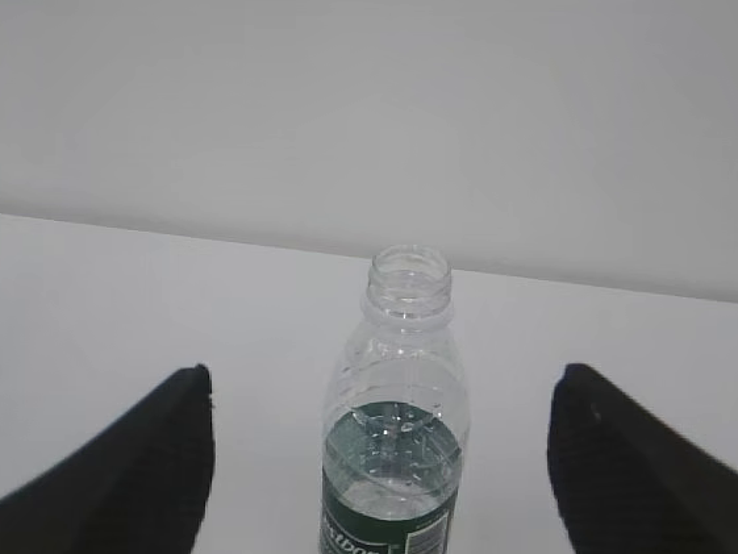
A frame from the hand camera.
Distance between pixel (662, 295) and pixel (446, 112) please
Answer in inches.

roughly 9.2 inches

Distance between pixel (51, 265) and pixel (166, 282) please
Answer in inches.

roughly 3.8 inches

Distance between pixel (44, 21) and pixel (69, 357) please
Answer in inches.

roughly 10.7 inches

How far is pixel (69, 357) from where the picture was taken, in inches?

Approximately 17.1 inches.

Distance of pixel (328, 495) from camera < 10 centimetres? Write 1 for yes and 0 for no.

0

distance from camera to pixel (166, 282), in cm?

Somewhere near 51.4 centimetres.

